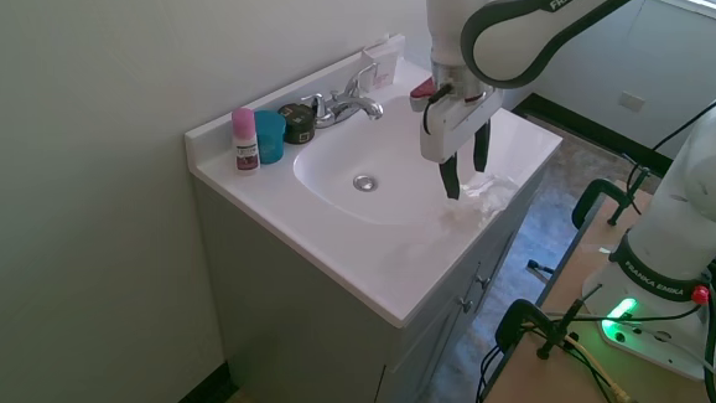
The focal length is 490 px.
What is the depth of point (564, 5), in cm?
48.9
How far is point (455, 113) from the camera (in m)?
0.676
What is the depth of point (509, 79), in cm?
54.4
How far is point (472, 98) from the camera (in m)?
0.693
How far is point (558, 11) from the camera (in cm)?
49.4
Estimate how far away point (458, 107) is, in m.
0.679
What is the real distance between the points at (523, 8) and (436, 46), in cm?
17.1
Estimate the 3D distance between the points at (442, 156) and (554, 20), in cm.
24.1
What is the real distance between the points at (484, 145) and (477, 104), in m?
0.093
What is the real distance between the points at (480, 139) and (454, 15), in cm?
24.0
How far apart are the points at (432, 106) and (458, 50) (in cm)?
8.0
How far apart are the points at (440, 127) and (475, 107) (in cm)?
9.9
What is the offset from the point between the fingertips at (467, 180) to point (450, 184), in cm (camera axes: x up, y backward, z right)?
-0.6, 4.7, -3.5
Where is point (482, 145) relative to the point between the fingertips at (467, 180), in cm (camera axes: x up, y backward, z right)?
5.7, 0.7, 2.3
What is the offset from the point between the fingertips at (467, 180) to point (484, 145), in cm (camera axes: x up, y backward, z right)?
5.7, 0.7, 2.7
